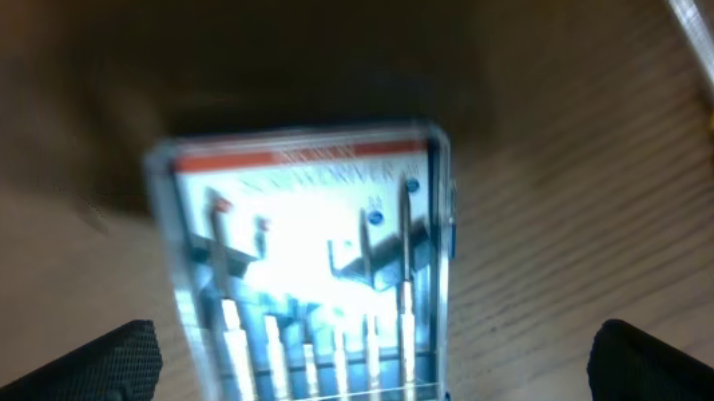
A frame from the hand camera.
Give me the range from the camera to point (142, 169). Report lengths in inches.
4.5 inches
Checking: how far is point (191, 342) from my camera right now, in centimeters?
13.5 centimeters
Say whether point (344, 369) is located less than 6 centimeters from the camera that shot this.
no
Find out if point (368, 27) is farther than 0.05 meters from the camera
yes
